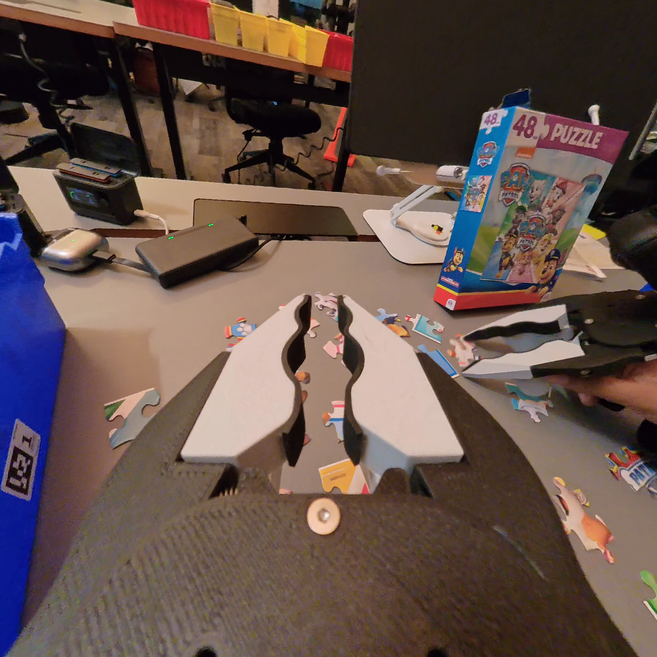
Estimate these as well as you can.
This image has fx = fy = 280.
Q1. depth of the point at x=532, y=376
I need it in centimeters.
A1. 26.1 cm

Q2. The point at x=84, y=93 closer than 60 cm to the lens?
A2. no

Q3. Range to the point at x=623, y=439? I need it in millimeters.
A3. 292 mm

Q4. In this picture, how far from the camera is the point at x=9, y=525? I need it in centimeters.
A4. 14.1 cm

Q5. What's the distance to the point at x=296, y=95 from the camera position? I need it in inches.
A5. 54.0 in

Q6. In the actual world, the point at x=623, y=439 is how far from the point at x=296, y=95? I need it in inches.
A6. 68.4 in

